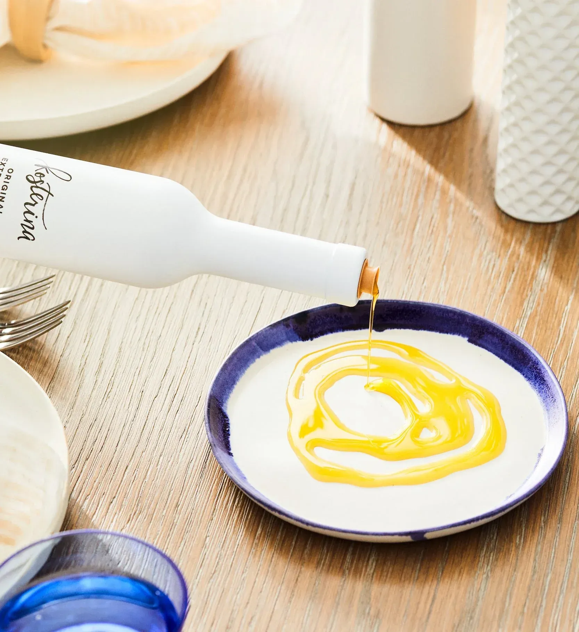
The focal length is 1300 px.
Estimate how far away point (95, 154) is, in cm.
95.3
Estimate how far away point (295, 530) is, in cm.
66.2
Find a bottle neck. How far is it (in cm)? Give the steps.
Location: (282, 260)
Edges: (203, 241), (359, 278)
Size in the image = sqrt((359 - 203)^2 + (278 - 241)^2) = 160 px
True size ≈ 8.0 cm
Depth = focal length * true size / size in the image = 1300 * 8.0 / 160 = 65.0 cm
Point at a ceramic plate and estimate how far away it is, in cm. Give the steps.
Location: (395, 500)
Edges: (205, 422), (567, 430)
Size in the image = sqrt((567 - 205)^2 + (430 - 422)^2) = 362 px
True size ≈ 19.4 cm
Depth = focal length * true size / size in the image = 1300 * 19.4 / 362 = 69.7 cm
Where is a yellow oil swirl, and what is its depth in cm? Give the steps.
Location: (419, 408)
Edges: (286, 400), (504, 429)
Size in the image = sqrt((504 - 286)^2 + (429 - 400)^2) = 220 px
True size ≈ 12.1 cm
Depth = focal length * true size / size in the image = 1300 * 12.1 / 220 = 71.5 cm
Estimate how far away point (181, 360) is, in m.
0.771
